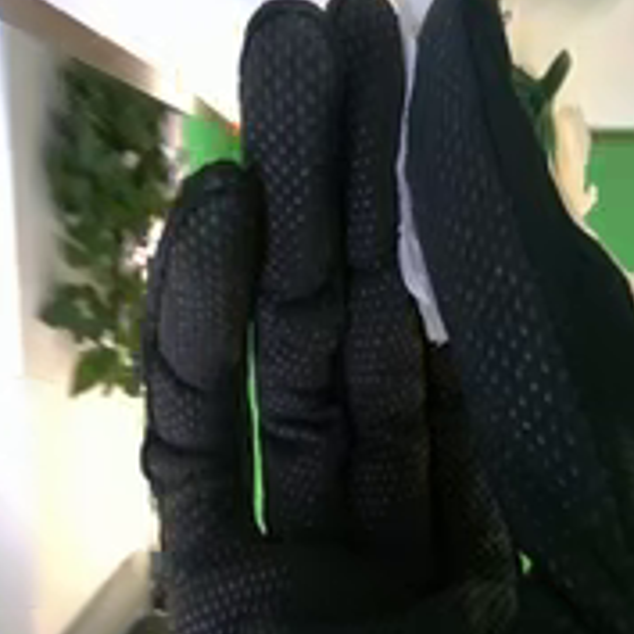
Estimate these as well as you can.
sensor-to-point x=51, y=209 distance (m): 2.78
point x=30, y=220 z distance from camera (m): 2.66
point x=73, y=284 camera range (m): 2.87
depth reading for point x=84, y=299 (m): 2.87
d(point x=30, y=220, point x=69, y=299) (m): 0.36
3D distance between point x=77, y=248 and point x=51, y=209 (m): 0.20
distance from point x=73, y=284 to point x=84, y=299 (m): 0.09
